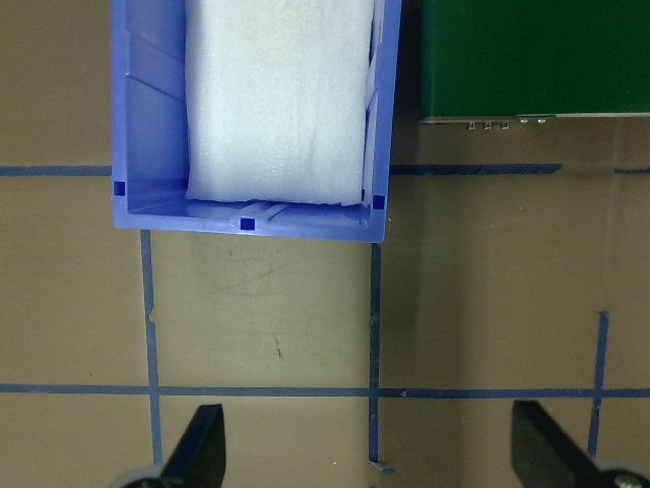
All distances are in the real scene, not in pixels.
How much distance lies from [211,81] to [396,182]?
201 millimetres

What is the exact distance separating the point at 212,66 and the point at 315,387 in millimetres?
340

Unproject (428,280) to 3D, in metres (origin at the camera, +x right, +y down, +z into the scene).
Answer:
(0.104, 0.036, 0.490)

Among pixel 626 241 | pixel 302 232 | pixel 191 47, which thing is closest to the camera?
pixel 302 232

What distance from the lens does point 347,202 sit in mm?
446

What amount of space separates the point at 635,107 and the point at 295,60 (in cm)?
29.3

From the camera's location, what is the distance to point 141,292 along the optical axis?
0.498 meters

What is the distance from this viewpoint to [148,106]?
0.370 m

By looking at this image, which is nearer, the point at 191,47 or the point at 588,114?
the point at 588,114

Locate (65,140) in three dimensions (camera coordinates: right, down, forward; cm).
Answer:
(-26.6, -10.6, 47.6)

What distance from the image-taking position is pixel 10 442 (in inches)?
20.81

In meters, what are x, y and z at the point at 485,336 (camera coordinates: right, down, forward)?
(0.167, 0.095, 0.498)

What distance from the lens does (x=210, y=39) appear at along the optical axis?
426 millimetres

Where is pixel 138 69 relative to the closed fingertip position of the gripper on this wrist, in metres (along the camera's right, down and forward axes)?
(-0.152, -0.188, 0.188)

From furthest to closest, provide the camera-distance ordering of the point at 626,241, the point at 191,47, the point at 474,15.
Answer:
the point at 626,241
the point at 191,47
the point at 474,15

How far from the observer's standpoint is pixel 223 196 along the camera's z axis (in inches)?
17.57

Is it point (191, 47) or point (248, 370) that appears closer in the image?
point (191, 47)

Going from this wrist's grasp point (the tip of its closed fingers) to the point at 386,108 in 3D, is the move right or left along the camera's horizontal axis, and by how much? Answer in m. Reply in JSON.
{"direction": "right", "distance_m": 0.029}

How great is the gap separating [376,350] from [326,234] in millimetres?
205

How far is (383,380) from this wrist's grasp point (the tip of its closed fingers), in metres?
0.361

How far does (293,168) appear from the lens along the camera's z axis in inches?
17.41

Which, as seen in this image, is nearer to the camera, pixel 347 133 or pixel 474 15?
pixel 474 15

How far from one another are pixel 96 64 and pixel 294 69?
201mm

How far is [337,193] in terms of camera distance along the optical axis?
44.5cm

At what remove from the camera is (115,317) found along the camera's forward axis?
1.651ft

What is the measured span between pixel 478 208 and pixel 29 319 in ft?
1.605

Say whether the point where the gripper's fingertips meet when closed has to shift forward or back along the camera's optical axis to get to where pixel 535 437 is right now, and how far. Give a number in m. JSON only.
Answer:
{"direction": "back", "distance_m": 0.032}
